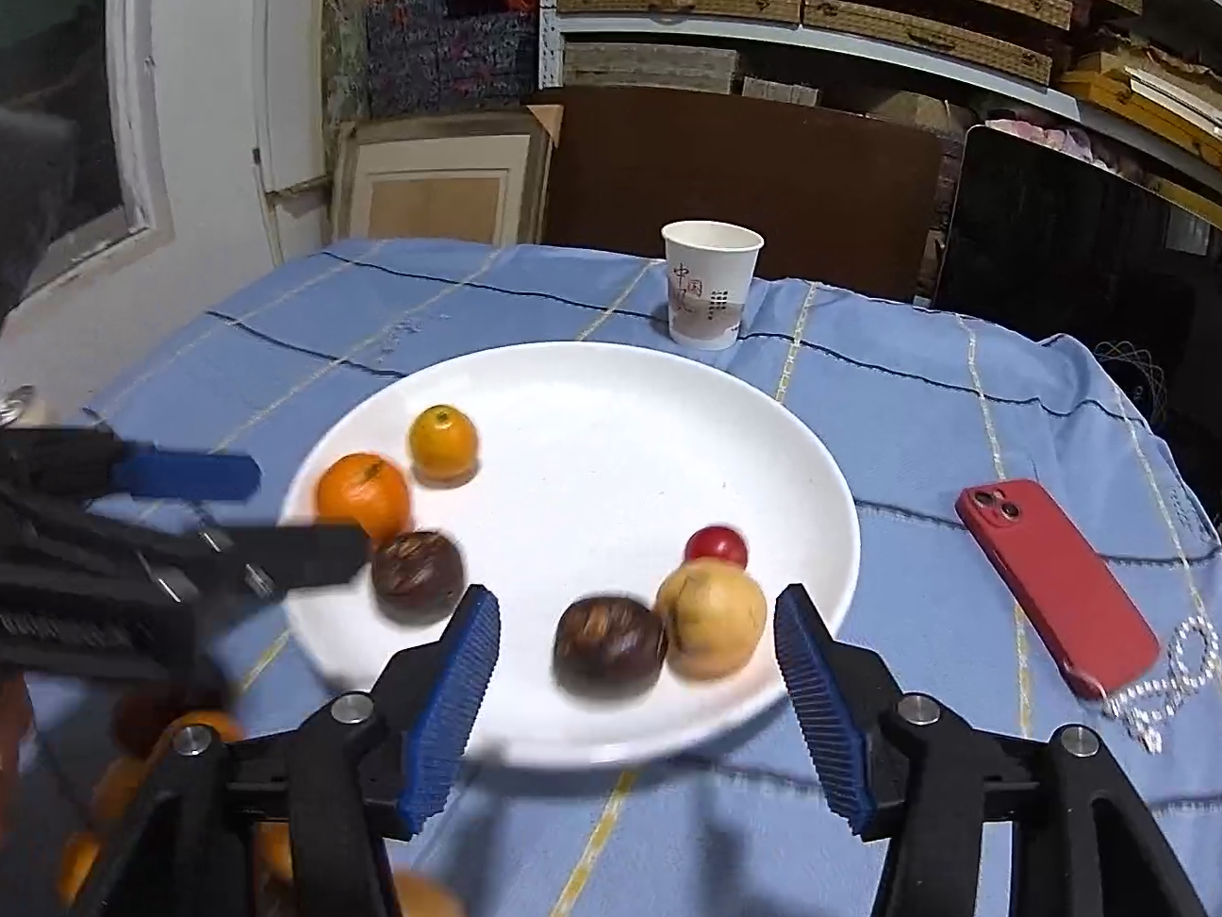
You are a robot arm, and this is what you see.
From the middle of the image, which direction, left or right, should a sideways sweep go so that it meets the red phone on its way to the border?
right
If you numbered the paper cup and the red phone from right to left, which would get number 1: the paper cup or the red phone?
the red phone
If an ultrasonic sensor beside the lens pinged both, which echo would return first: the paper cup or the red phone?
the red phone
If you slide a card upward over the picture from the bottom, which of the red phone or the paper cup disappears sooner?
the red phone
Sorting items by how far they are from the camera, farthest first, does the red tomato at <717, 540> come after the paper cup?
yes
Scanning this photo from bottom to top, which of the paper cup or the red phone do you reach last?
the paper cup
